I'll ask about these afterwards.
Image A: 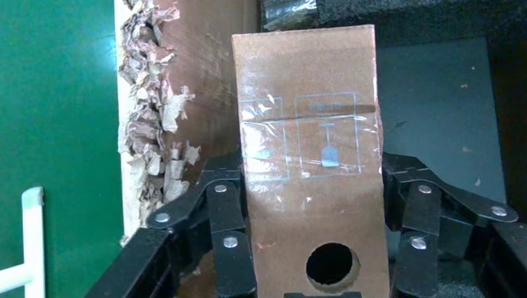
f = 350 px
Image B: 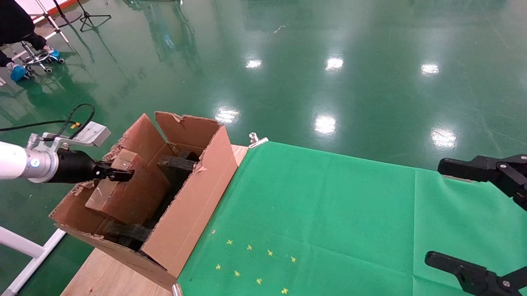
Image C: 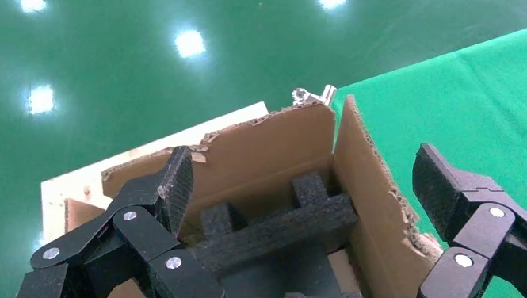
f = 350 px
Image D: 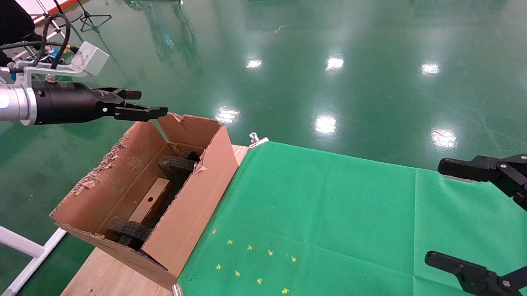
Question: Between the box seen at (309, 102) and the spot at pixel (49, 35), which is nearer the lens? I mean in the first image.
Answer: box seen at (309, 102)

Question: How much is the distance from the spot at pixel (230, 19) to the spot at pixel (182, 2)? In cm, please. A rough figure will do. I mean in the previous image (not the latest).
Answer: 11

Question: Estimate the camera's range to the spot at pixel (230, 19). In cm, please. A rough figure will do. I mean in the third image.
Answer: 65

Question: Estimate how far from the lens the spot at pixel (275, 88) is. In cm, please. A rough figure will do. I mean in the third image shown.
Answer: 59

